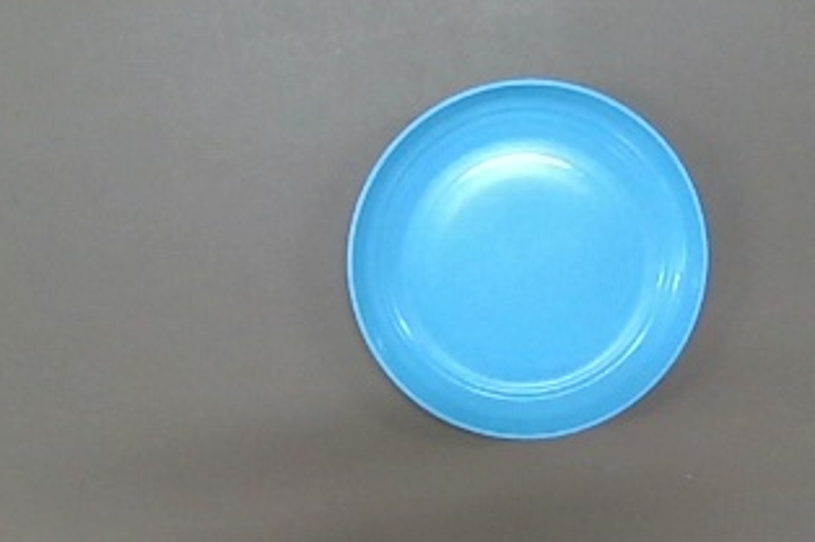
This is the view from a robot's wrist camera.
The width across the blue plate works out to 19.7 cm.
